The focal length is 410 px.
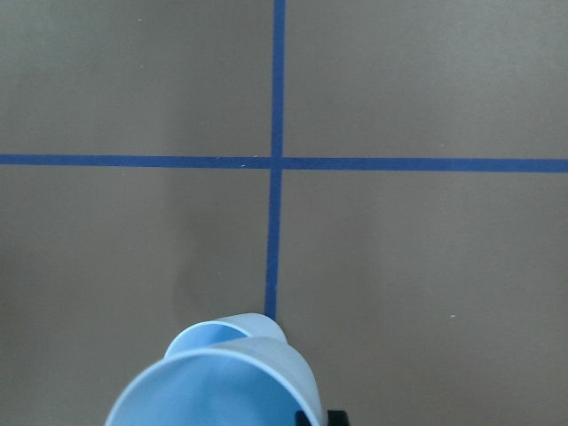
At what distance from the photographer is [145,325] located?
1.134ft

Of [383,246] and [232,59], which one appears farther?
[232,59]

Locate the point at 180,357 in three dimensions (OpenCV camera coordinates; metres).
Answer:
(-0.047, 0.066, 0.186)

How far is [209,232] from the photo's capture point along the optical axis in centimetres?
33.9

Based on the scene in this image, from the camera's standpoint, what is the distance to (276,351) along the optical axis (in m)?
0.20

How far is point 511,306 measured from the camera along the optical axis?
290mm

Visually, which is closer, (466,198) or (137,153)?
(466,198)

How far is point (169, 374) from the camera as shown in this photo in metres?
0.19

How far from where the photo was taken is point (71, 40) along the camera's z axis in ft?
1.24

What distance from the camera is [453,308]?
0.975 ft

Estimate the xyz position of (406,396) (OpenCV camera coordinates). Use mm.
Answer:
(89, 136, 300)

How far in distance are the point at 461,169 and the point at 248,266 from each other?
179 millimetres

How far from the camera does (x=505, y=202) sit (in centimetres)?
29.5

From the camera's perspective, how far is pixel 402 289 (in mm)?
305

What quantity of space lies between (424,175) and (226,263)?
16.9 centimetres

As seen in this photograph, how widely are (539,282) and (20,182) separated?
1.450 ft

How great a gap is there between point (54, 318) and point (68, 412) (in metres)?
0.08

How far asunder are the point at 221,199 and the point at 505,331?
235mm

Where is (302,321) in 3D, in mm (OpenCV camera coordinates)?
(14, 86, 319)

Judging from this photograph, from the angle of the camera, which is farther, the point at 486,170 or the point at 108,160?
the point at 108,160

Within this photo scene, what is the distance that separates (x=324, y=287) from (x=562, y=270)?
16.7 centimetres
